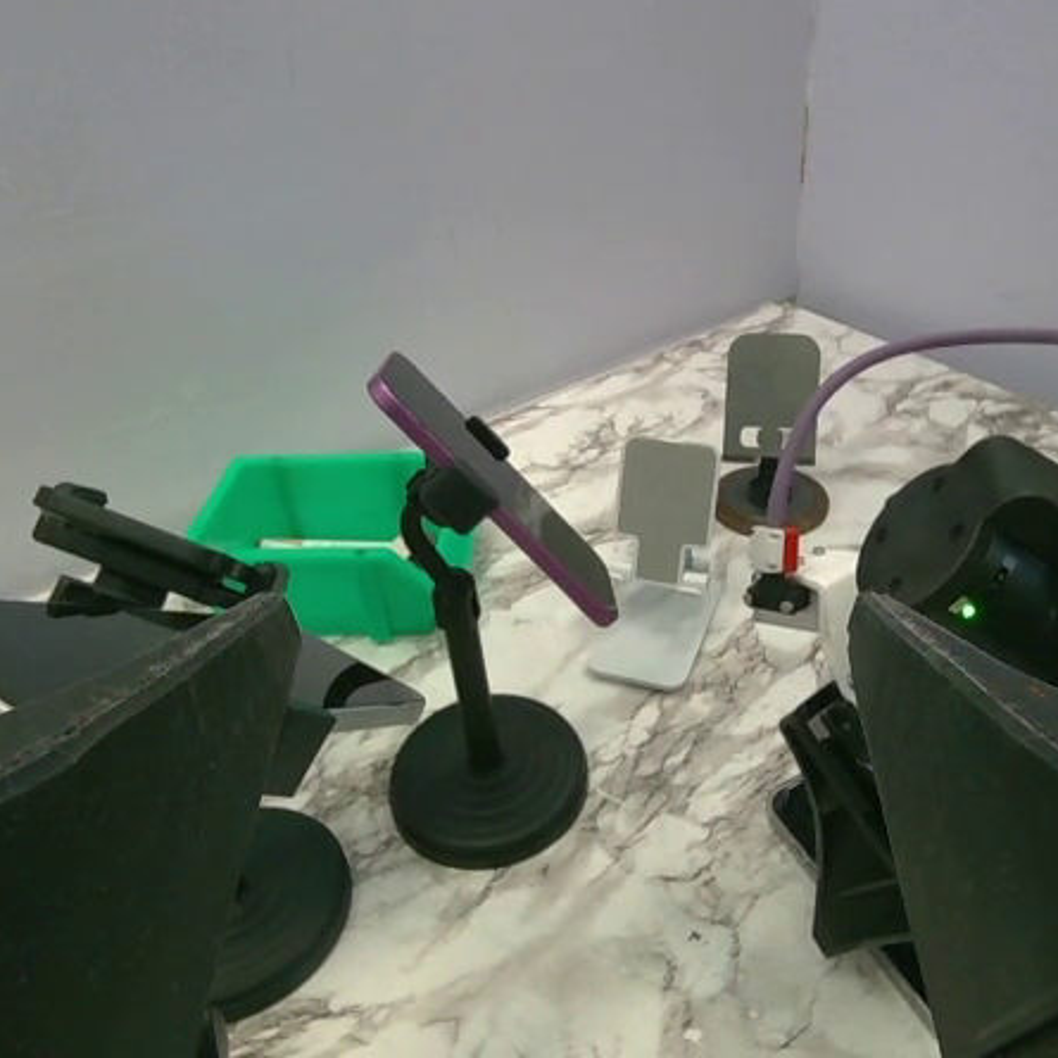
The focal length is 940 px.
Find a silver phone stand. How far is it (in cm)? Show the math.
Location: (666, 486)
Opposite edges: (644, 685), (686, 443)
Apparent span = √((686 − 644)² + (685 − 443)²) = 246 px
True span ≈ 15.5 cm
Distance from the camera = focal length × true span / apparent span = 940 × 15.5 / 246 = 59.2 cm
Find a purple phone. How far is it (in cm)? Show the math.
Location: (407, 398)
Opposite edges: (378, 368), (615, 605)
Apparent span = √((615 − 378)² + (605 − 368)²) = 335 px
True span ≈ 14.5 cm
Distance from the camera = focal length × true span / apparent span = 940 × 14.5 / 335 = 40.7 cm
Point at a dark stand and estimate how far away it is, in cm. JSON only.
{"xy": [488, 778], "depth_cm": 51.4}
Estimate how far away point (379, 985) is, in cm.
43.9
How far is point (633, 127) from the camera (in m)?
0.844
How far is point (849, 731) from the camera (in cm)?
37.0
